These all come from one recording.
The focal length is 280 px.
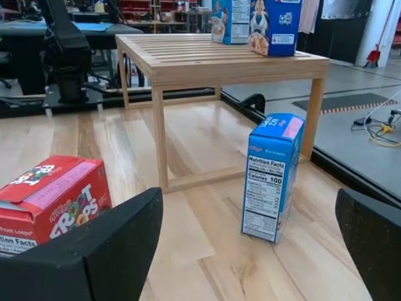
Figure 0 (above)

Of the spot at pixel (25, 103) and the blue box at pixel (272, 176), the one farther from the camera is the spot at pixel (25, 103).
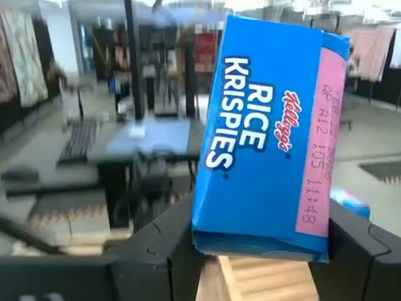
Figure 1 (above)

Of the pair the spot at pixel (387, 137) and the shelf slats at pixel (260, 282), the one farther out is the spot at pixel (387, 137).
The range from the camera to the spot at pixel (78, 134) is 1.259 metres.
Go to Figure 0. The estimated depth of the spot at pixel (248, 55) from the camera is 0.401 metres.
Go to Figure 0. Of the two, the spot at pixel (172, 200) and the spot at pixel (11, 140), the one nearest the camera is the spot at pixel (172, 200).
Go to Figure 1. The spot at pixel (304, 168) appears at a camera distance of 0.075 metres.
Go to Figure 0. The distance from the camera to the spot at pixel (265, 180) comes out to 0.272 metres.
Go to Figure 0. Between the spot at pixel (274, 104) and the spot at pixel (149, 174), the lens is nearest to the spot at pixel (149, 174).
